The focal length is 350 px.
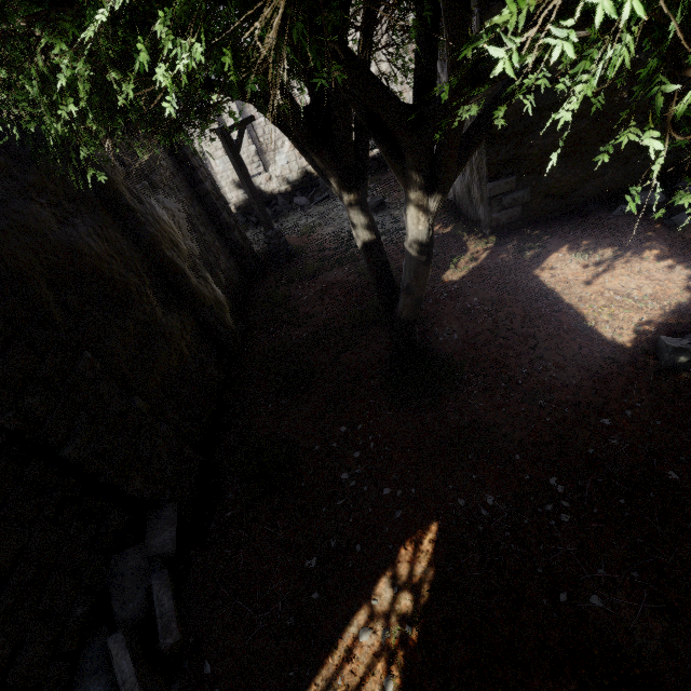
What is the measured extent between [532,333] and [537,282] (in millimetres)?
1750

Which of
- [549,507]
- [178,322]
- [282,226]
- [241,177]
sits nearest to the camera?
[549,507]

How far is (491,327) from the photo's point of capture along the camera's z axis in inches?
287

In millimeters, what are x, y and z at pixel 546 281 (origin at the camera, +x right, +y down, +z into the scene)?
(4549, -1451, 7805)

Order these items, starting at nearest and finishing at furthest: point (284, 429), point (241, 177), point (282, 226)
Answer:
1. point (284, 429)
2. point (241, 177)
3. point (282, 226)

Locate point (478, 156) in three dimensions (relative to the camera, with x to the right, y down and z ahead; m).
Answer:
(3.44, -4.88, 8.91)

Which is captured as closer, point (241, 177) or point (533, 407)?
point (533, 407)

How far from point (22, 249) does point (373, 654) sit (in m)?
6.73

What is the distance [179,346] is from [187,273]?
6.20 ft

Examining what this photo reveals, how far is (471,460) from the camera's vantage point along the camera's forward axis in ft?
17.5

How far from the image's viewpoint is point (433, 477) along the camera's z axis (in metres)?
5.33

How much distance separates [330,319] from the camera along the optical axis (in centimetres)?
950

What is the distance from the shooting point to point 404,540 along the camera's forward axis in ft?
15.8

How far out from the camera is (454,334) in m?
7.53

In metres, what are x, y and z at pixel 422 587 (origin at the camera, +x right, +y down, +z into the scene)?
(0.97, 3.04, 4.34)

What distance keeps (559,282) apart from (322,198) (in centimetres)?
1365

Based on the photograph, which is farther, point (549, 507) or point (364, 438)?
point (364, 438)

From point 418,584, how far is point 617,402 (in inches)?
156

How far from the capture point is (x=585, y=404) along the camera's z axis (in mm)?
5395

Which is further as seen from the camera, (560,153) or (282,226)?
(282,226)

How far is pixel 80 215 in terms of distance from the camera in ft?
19.1

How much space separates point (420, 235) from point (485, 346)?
3.43m

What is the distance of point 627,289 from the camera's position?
22.4 ft
